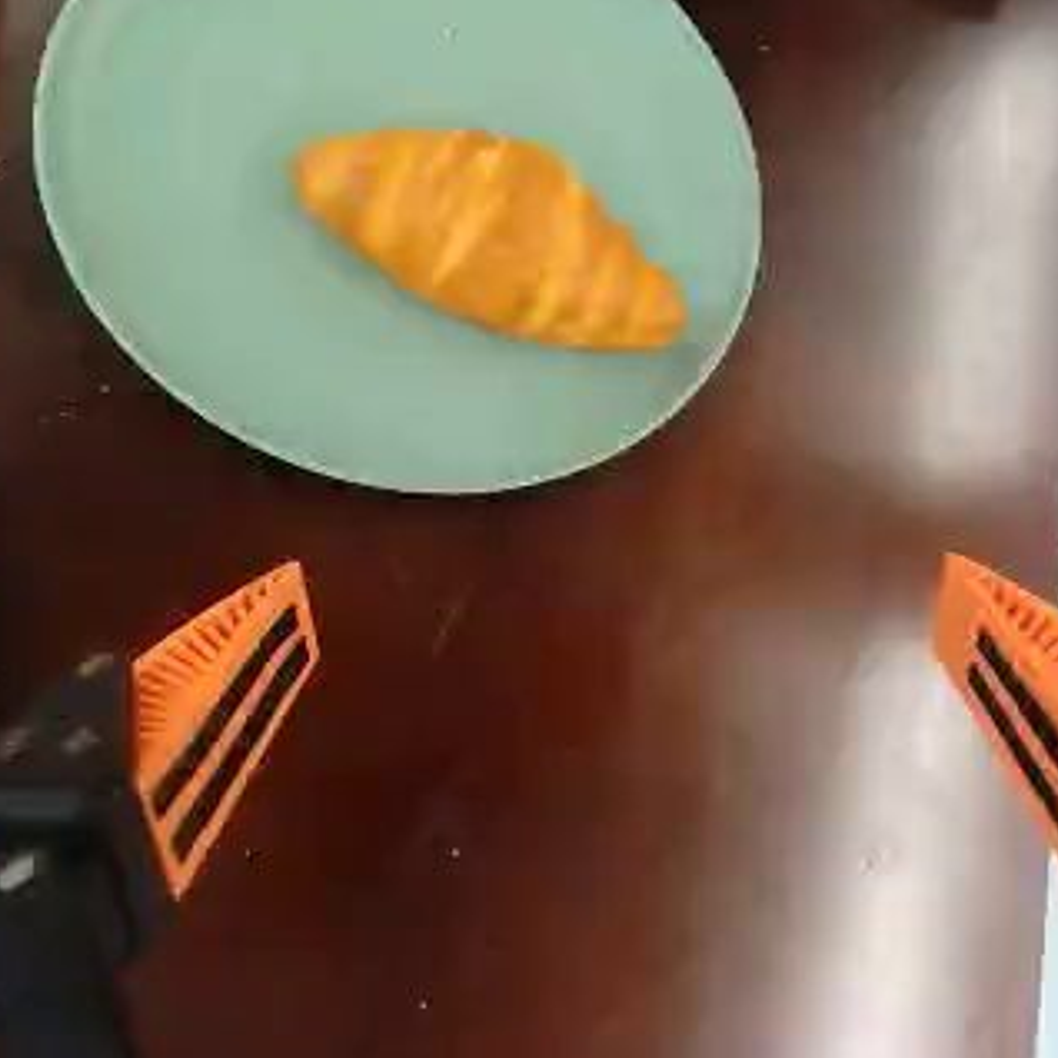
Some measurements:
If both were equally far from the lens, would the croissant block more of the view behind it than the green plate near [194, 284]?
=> No
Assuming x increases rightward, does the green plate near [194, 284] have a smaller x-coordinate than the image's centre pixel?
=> Yes
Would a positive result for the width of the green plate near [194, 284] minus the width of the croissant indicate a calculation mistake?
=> No
